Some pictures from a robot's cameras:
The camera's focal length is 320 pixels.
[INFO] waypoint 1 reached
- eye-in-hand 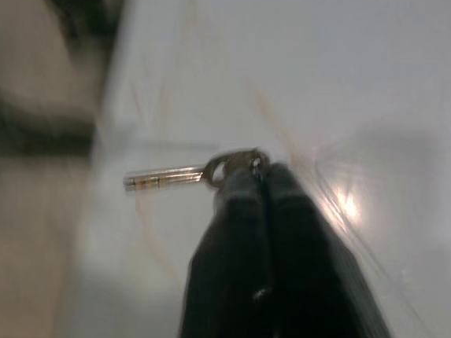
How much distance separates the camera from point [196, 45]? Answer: 0.180 m.
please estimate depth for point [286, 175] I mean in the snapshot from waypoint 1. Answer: 0.089 m from the camera.
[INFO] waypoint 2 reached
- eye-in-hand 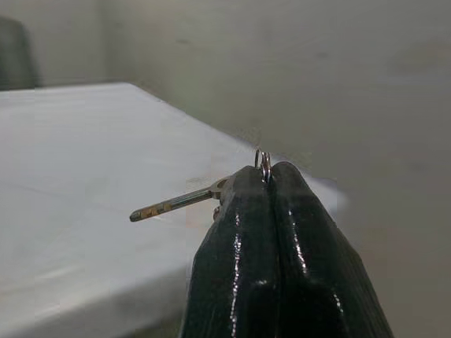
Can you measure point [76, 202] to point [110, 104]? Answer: Close to 0.556 m.
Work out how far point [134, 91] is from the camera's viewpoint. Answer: Its depth is about 0.791 m.
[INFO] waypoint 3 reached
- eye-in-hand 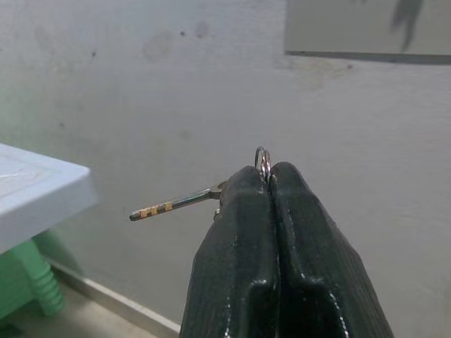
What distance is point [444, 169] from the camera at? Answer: Around 0.414 m.
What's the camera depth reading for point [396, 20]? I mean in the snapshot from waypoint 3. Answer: Point [396, 20] sits about 0.372 m away.
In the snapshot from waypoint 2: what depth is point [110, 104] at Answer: 0.802 m.
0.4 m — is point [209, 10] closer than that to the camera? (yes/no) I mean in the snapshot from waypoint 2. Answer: No.
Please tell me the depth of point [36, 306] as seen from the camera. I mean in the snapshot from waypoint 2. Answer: That's 0.198 m.
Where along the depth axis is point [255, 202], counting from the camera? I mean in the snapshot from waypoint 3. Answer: I'd say 0.073 m.
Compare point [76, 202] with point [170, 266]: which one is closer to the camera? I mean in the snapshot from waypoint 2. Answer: It's point [170, 266].
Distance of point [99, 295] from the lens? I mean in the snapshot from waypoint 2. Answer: It's about 0.205 m away.
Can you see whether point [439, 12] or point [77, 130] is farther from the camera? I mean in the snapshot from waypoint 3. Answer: Point [77, 130], I'd say.
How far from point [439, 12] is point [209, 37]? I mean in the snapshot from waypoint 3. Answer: Somewhere around 0.319 m.
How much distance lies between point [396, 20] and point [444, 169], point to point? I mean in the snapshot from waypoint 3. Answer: It's about 0.204 m.
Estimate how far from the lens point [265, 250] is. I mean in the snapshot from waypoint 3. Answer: 0.062 m from the camera.
